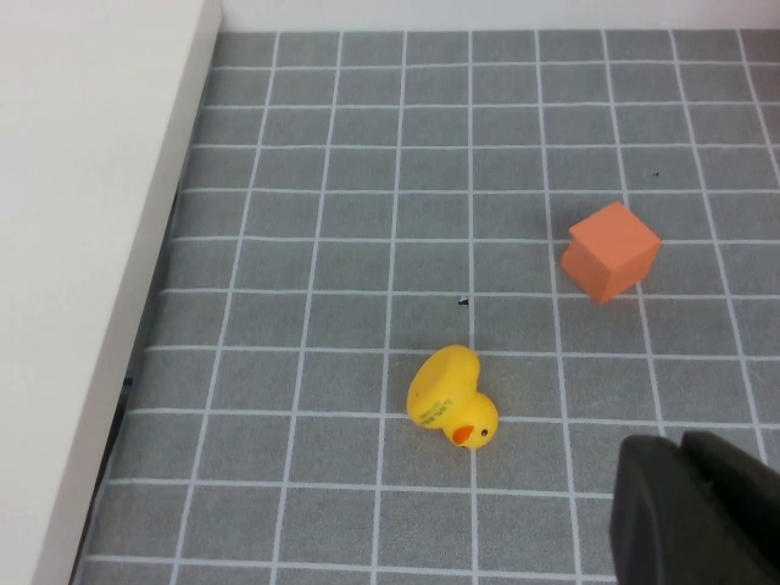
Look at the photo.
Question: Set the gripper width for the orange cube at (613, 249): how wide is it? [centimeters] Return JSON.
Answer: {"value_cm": 5}

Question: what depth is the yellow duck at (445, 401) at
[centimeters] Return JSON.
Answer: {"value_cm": 37}

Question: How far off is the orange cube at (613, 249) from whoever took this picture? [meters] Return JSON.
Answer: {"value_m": 0.41}

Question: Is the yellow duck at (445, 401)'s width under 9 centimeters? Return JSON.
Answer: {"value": true}

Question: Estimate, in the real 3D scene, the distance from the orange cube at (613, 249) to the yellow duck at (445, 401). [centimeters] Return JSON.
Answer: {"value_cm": 13}

